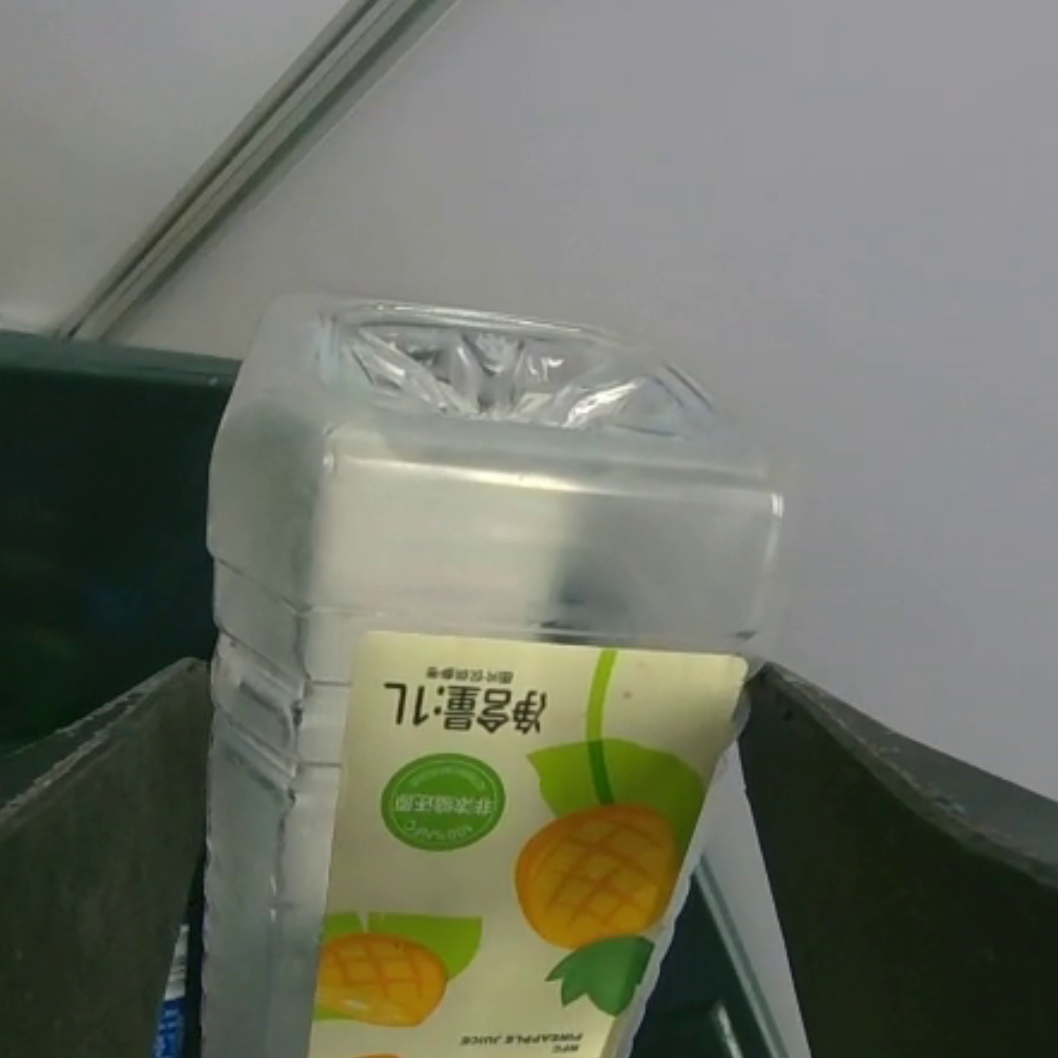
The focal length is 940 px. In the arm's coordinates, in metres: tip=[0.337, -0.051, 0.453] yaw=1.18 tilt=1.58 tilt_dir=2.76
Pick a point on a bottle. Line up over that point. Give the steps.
Bottle: pixel (490, 488)
Spot straight below the gripper: (480, 682)
Gap right in the picture ≈ -0.031 m
Gap up in the picture ≈ -0.003 m
Picture right, in the arm's axes = (cos(yaw), sin(yaw)) = (cos(1.18), sin(1.18)) = (0.381, 0.925)
Picture up, in the arm's axes = (-sin(yaw), cos(yaw)) = (-0.925, 0.381)
Move = gap right · picture right + gap up · picture up = -0.031 · (0.381, 0.925) + (-0.003) · (-0.925, 0.381) = (-0.009, -0.030) m
Target = tip + move = (0.337, -0.051) + (-0.009, -0.030) = (0.328, -0.081) m
Length of the move = √((-0.009)² + (-0.030)²) = 0.031 m
Already lined up (within 0.02 m)? 0.031 ≥ 0.02, so no
